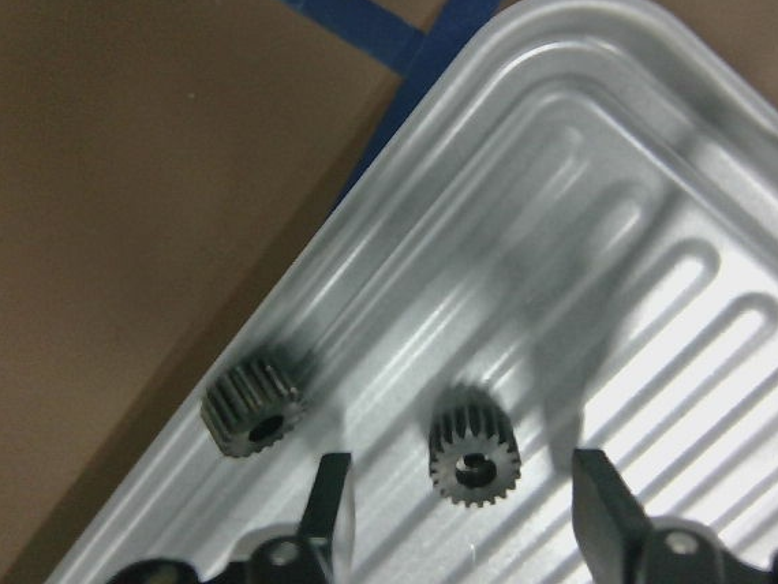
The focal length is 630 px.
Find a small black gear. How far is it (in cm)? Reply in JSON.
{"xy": [253, 405], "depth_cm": 14.2}
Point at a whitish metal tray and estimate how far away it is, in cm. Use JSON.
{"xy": [595, 235], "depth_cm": 14.3}
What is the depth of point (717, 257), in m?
0.14
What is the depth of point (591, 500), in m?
0.13
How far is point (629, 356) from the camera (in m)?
0.15
